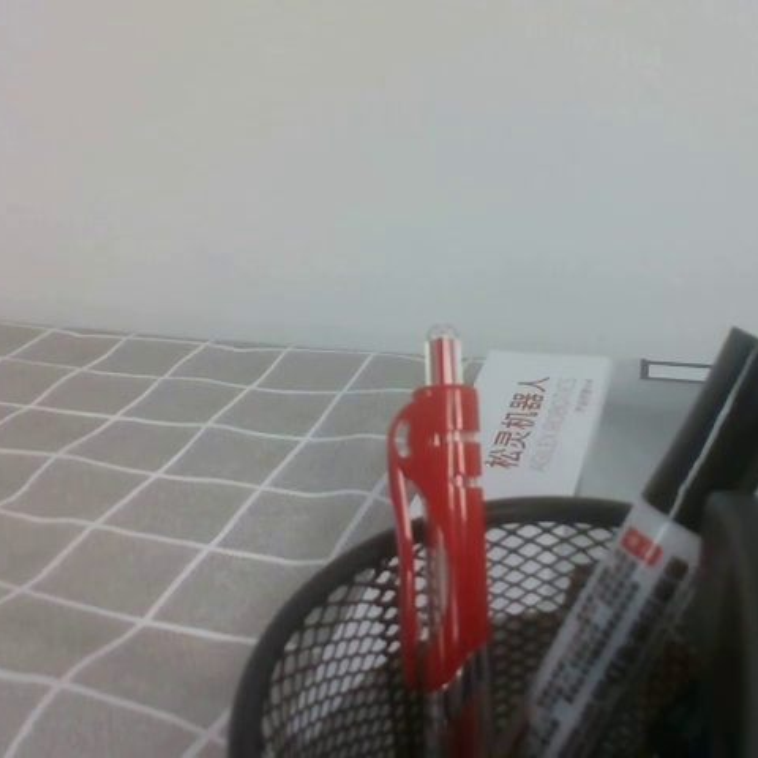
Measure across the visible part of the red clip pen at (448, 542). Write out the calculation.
Physical size: about 1.5 cm
Edge pixels: (399, 545), (484, 540)
Size in pixels = sqrt((484 - 399)^2 + (545 - 540)^2) = 85 px
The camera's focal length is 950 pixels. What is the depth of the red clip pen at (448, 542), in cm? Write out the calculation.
Distance = focal length * physical size / size in pixels = 950 * 1.5 / 85 = 16.8 cm
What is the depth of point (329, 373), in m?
0.46
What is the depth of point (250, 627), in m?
0.30
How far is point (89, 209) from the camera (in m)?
0.51
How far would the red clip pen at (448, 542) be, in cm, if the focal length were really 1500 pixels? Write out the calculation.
Distance = focal length * physical size / size in pixels = 1500 * 1.5 / 85 = 26.5 cm
